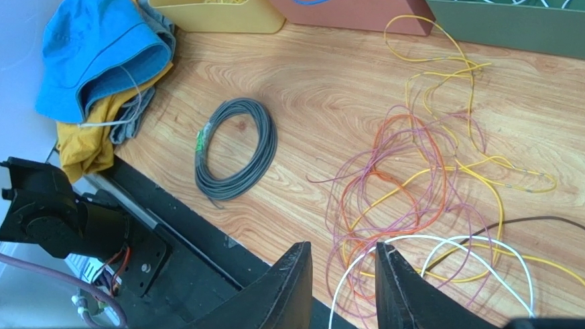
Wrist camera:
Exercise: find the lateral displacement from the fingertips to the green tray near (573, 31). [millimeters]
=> 163 millimetres to the right
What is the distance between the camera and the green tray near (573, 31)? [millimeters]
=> 303 millimetres
